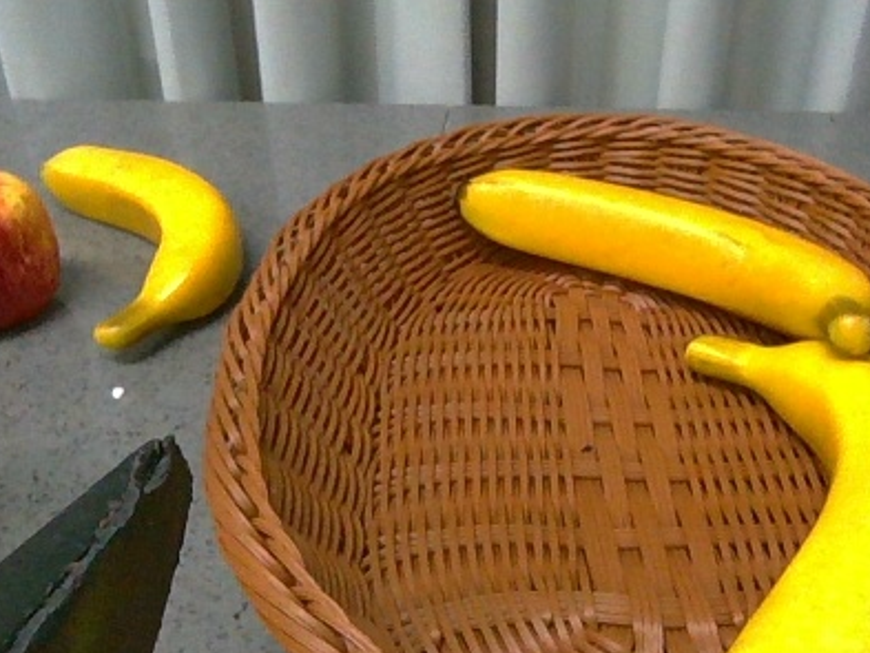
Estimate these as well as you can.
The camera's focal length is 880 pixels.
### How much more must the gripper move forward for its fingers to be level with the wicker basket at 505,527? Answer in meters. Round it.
0.12

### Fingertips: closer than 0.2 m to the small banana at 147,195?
no

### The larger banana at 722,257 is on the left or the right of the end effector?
right

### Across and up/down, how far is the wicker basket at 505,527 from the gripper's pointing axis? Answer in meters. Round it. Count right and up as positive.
(0.01, -0.15)

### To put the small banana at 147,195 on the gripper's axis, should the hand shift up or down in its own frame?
down

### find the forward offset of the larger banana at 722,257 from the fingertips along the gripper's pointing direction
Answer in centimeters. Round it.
23

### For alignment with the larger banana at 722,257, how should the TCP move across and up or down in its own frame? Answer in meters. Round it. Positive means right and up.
(0.10, -0.11)

